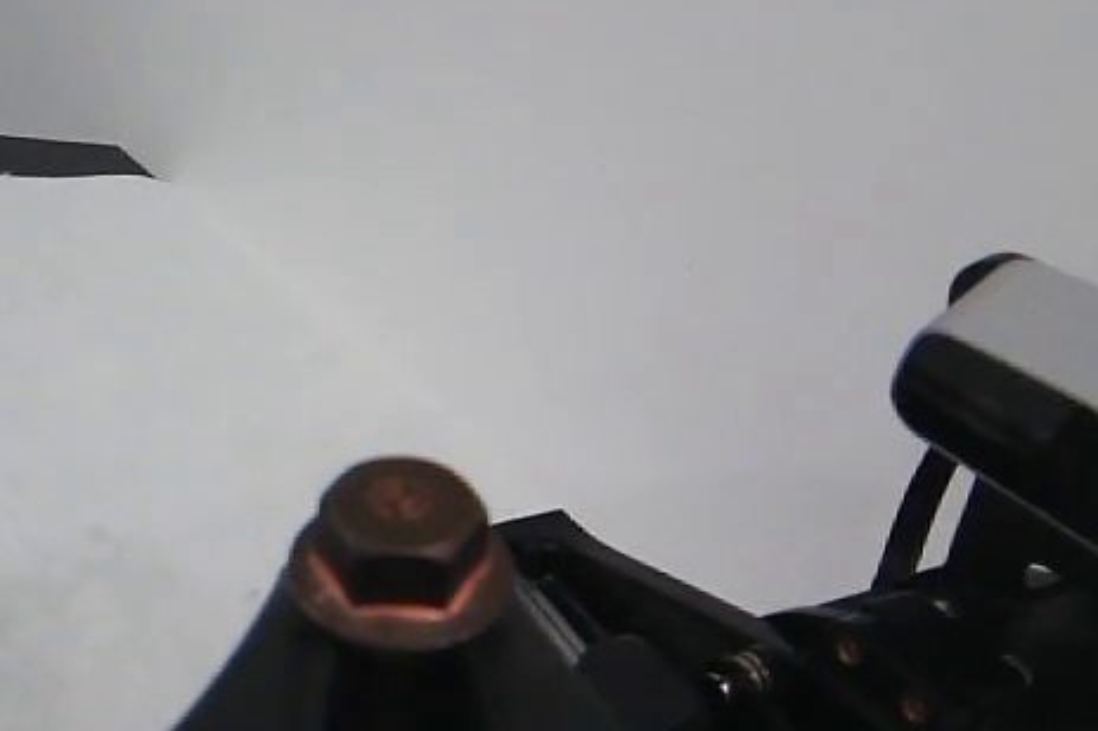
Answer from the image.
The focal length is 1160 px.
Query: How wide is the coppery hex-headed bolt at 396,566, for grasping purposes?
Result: 0.7 in.
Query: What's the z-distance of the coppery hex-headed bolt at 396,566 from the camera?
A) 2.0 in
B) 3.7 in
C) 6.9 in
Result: B
